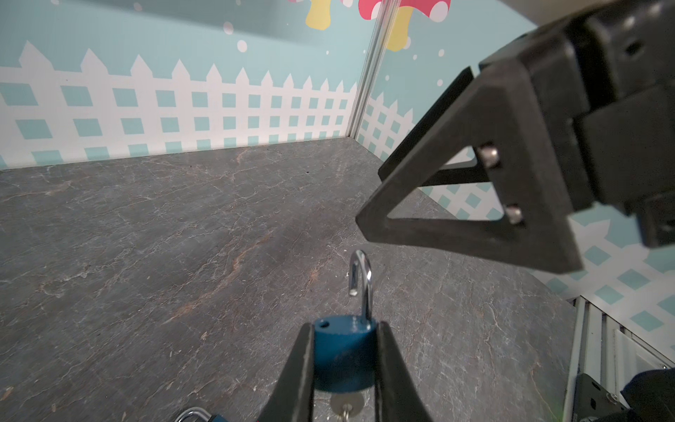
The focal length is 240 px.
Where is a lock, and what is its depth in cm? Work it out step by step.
Location: (343, 333)
Edge pixels: (315, 321), (375, 320)
Size in the image = √((375 − 315)² + (321 − 320)²) = 60 px
Real size ≈ 2.4 cm
Depth = focal length × real size ÷ size in the image = 240 × 2.4 ÷ 60 = 9.6 cm
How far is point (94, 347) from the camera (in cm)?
23.1
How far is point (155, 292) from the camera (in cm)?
28.3
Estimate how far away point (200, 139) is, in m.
0.548
